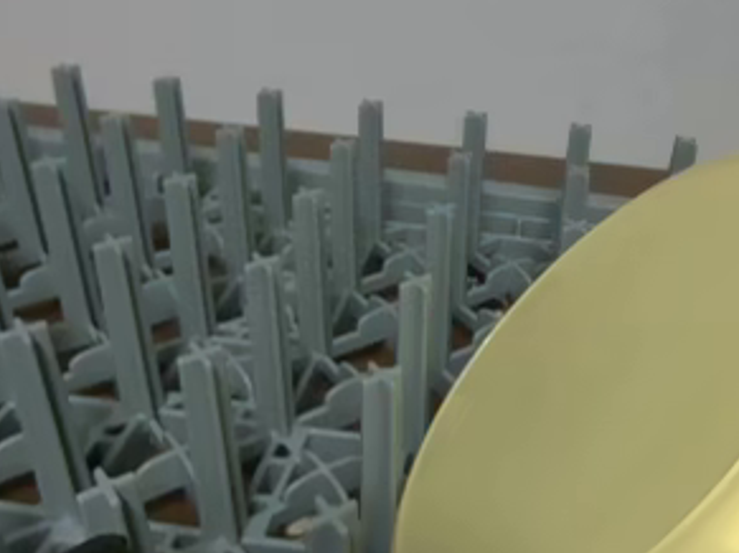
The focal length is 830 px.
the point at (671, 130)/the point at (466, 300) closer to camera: The point at (466, 300)
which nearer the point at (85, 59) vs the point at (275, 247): The point at (275, 247)
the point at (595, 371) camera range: 21 cm
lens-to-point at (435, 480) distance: 24 cm
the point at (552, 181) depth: 56 cm
